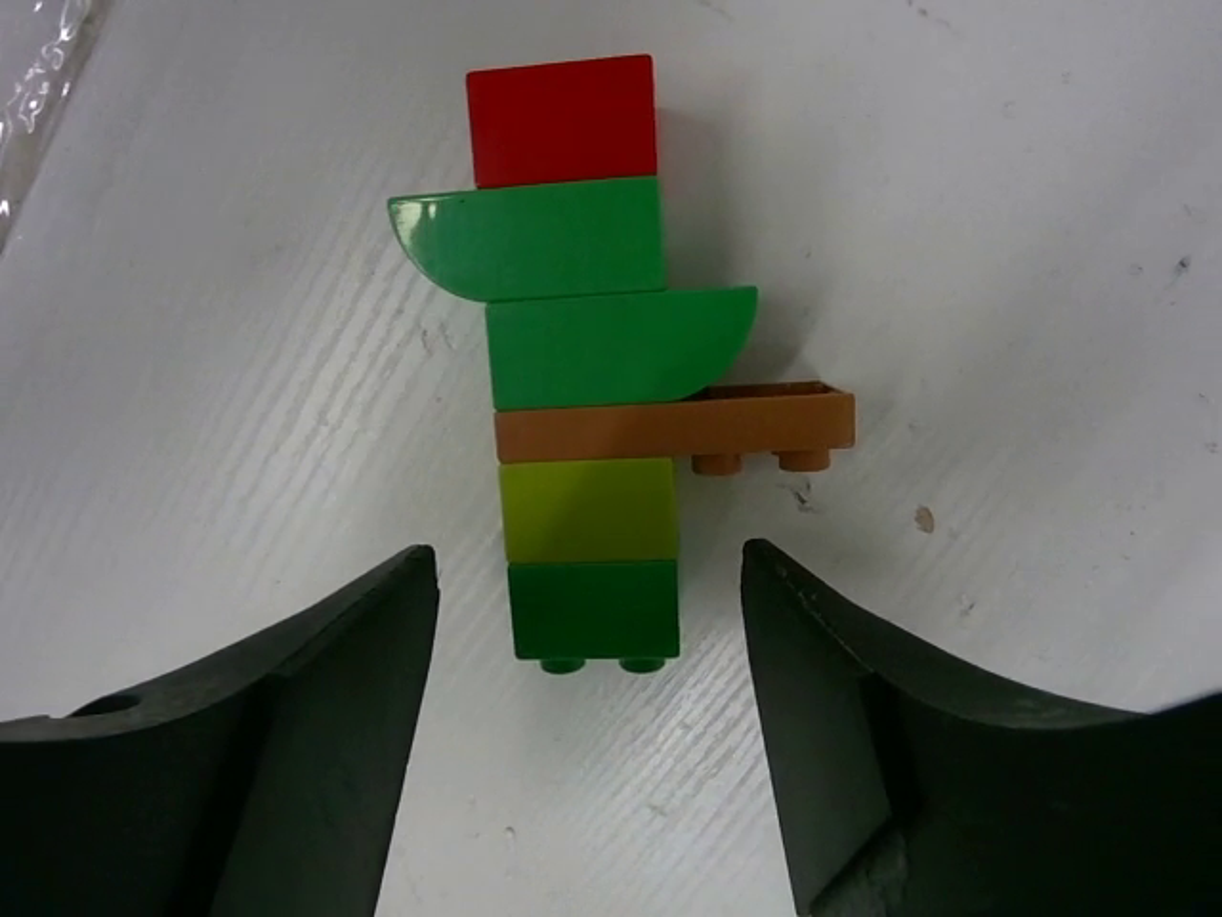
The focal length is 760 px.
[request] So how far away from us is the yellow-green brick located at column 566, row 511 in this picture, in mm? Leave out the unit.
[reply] 139
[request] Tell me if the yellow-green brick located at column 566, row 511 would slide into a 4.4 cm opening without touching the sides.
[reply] Yes
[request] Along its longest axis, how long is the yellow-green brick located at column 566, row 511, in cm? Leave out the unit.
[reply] 3.2
